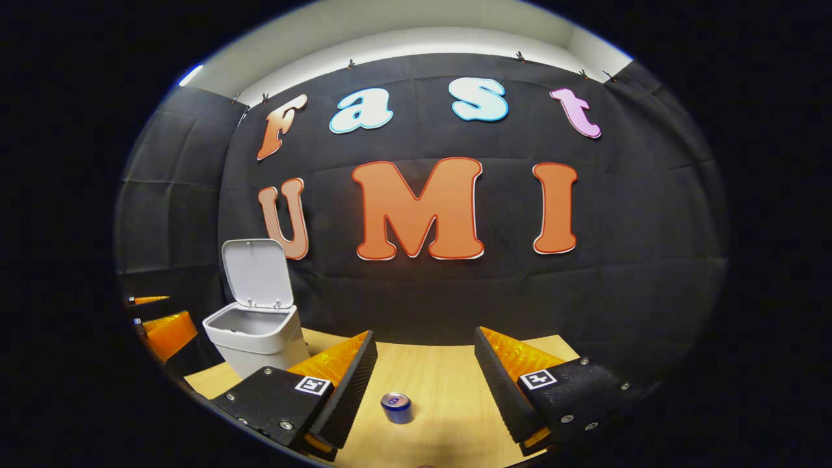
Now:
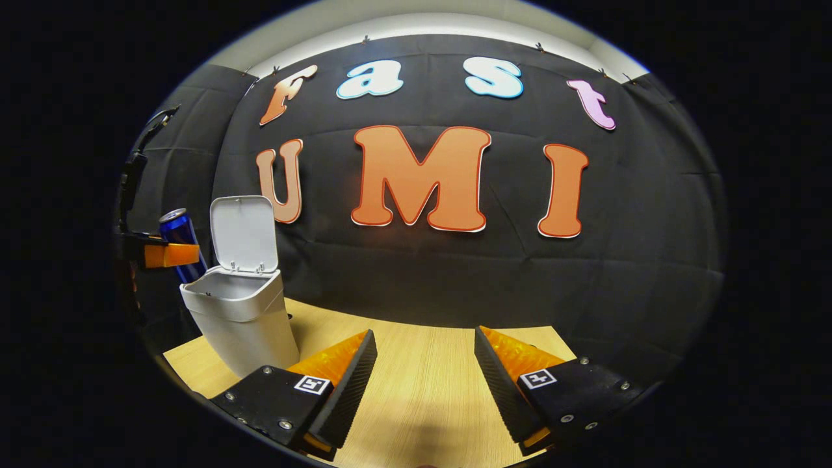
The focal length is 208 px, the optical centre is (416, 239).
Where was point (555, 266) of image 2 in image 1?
[554, 280]
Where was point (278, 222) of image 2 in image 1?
[288, 260]
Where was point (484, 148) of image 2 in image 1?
[476, 177]
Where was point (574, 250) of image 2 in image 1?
[571, 262]
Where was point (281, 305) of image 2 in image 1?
[298, 335]
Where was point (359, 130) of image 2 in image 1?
[356, 167]
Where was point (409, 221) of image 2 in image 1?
[412, 254]
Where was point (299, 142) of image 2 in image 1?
[299, 181]
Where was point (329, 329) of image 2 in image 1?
hidden
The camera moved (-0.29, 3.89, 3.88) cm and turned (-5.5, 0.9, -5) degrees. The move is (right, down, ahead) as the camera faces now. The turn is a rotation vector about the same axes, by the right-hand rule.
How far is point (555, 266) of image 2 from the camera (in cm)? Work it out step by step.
Match in image 1: (554, 280)
Lens distortion: too large to triangulate
Estimated depth ≈ 51.5 cm
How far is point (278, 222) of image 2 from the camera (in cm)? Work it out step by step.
Match in image 1: (288, 260)
Lens distortion: too large to triangulate
Estimated depth ≈ 62.4 cm
